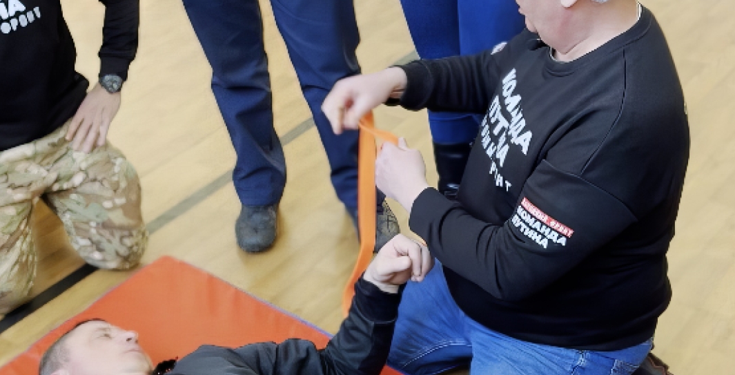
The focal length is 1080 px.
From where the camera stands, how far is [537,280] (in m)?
1.84

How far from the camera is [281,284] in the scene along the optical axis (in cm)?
294

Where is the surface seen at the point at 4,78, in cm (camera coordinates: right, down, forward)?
(-91, -27, 266)

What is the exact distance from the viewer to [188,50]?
423 centimetres

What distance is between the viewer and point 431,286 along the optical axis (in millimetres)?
2391

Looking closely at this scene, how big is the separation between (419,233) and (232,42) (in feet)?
3.65

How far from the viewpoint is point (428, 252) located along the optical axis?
207cm

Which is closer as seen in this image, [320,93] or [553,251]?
[553,251]

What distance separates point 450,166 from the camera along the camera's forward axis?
293 cm

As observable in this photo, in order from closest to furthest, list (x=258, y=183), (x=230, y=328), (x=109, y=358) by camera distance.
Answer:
(x=109, y=358) < (x=230, y=328) < (x=258, y=183)

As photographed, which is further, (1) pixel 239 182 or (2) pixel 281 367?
(1) pixel 239 182

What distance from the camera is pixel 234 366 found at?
212cm

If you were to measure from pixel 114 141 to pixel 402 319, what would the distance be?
5.18ft

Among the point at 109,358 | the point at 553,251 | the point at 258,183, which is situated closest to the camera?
the point at 553,251

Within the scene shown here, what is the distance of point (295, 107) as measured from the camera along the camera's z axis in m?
3.80

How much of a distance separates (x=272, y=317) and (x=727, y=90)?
196 cm

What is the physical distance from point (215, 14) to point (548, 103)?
123 cm

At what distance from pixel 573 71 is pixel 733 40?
8.20 ft

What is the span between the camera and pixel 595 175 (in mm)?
1754

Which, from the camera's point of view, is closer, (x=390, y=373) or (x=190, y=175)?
(x=390, y=373)

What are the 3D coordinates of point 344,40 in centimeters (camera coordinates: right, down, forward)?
(-6, -38, 280)

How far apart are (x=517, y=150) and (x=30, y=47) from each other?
1.38 m

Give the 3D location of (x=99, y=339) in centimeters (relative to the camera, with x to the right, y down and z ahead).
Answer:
(-55, 31, 222)
